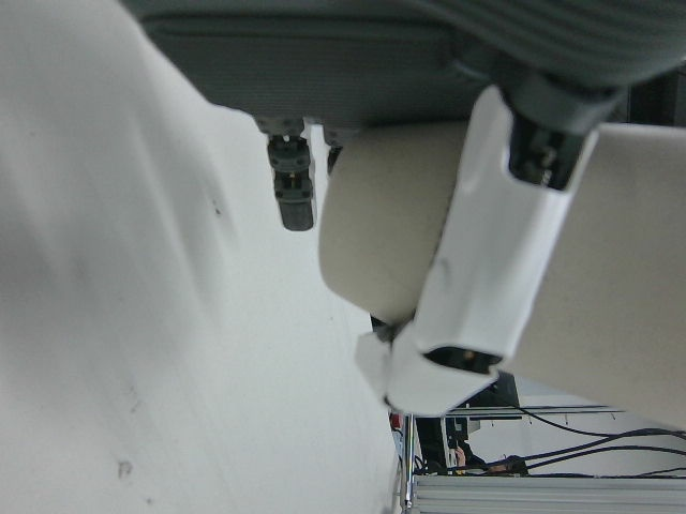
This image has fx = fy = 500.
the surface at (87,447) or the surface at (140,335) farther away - The surface at (140,335).
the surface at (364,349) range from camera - 0.119m.
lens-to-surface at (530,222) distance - 0.074m.
